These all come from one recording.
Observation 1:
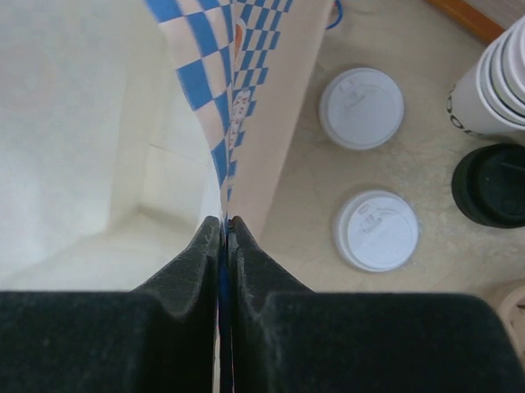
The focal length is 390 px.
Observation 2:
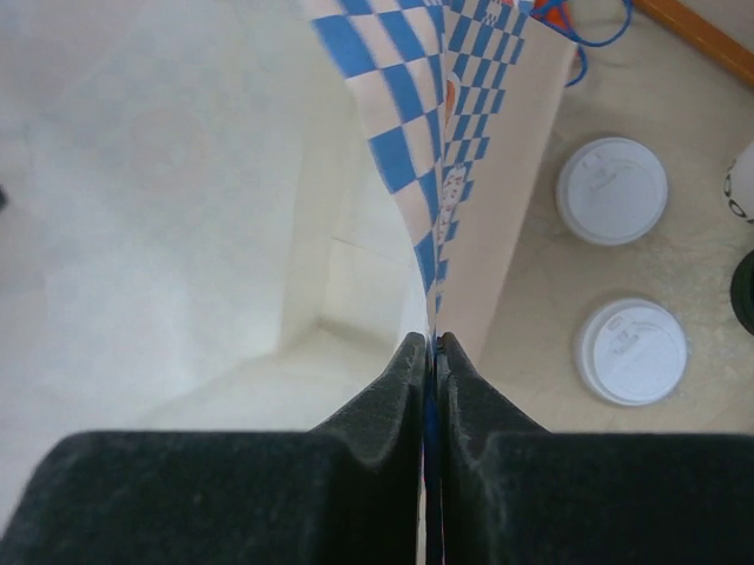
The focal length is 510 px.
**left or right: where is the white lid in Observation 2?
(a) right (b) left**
a

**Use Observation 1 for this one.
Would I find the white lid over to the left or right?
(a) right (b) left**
a

